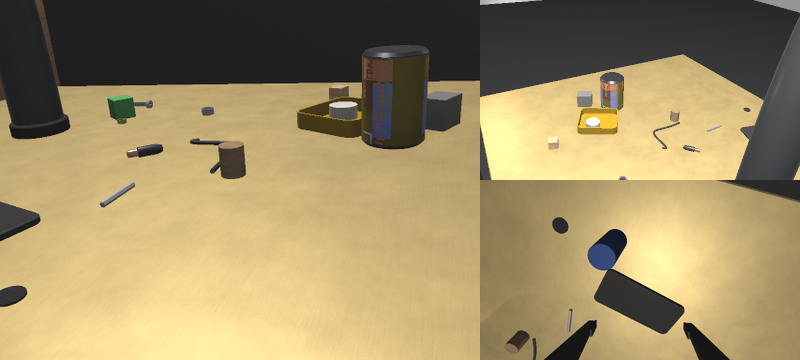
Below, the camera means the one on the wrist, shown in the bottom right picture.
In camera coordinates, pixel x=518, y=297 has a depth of thirty-four centimetres.
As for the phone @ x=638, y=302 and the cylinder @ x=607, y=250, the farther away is the phone.
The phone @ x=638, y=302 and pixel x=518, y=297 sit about twenty-two centimetres from each other.
